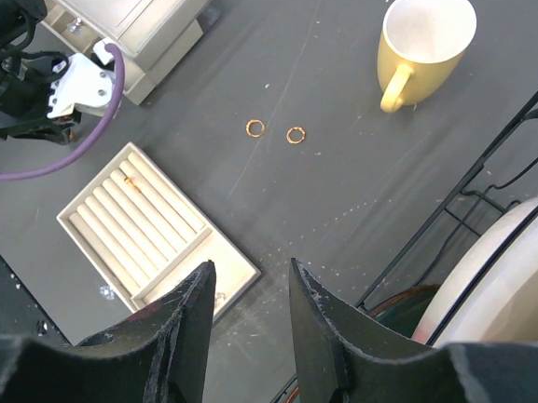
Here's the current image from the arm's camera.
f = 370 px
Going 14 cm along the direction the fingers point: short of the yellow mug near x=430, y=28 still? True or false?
True.
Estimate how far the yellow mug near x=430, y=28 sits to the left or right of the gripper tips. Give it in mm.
Right by 176 mm.
